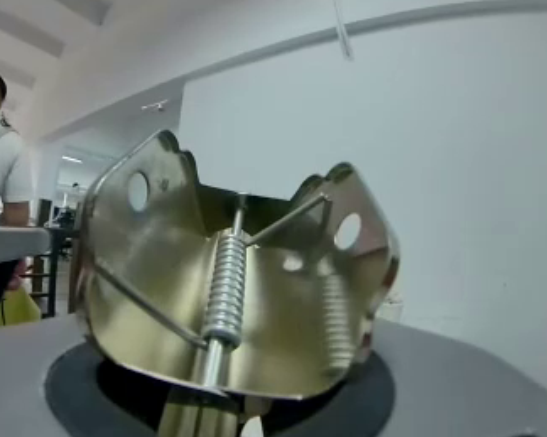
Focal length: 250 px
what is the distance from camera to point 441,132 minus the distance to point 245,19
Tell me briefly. Roughly -0.3 metres.
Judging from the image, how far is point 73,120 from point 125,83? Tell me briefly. approx 1.0 metres
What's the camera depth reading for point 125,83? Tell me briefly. Estimated at 1.7 metres.
